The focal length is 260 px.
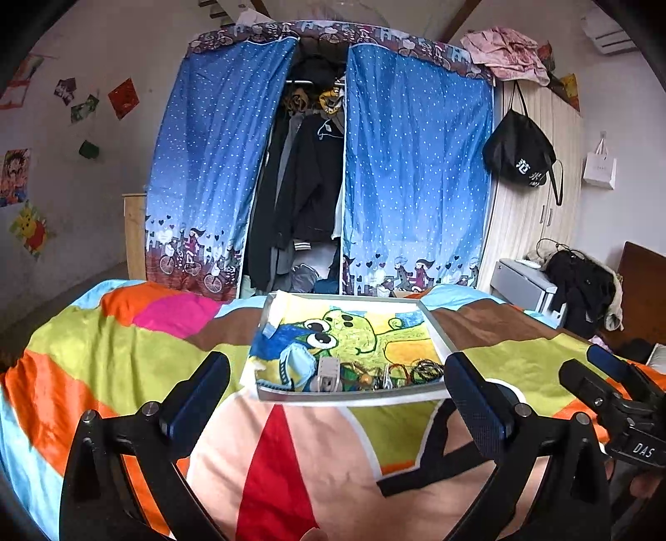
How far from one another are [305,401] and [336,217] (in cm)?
95.7

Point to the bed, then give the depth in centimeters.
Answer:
(125, 333), 41.1 centimeters

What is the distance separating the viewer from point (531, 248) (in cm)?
103.9

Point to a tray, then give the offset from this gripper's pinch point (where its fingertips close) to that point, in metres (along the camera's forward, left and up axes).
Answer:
(354, 394), offset (0.211, -0.029, -0.130)

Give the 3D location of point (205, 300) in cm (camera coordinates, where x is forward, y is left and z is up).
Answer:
(64.6, 35.7, -5.6)

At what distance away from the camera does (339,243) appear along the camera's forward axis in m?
1.326

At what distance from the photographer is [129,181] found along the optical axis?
166.0cm

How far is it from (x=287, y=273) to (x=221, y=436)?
105.3 cm

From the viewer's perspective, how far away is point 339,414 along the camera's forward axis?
34.2cm

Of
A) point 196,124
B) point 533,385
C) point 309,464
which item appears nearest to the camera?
point 309,464

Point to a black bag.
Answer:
(518, 156)

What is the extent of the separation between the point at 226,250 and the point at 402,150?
877 millimetres

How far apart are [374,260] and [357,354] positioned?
690 mm

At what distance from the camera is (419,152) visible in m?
0.944

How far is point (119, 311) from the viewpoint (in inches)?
18.66

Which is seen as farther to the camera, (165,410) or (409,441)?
(409,441)

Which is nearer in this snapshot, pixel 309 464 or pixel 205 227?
pixel 309 464

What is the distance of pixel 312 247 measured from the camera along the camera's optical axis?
1300 mm

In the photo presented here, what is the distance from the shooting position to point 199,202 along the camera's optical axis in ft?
3.330

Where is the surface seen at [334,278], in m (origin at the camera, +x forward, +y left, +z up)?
(1.412, -0.003, 0.013)
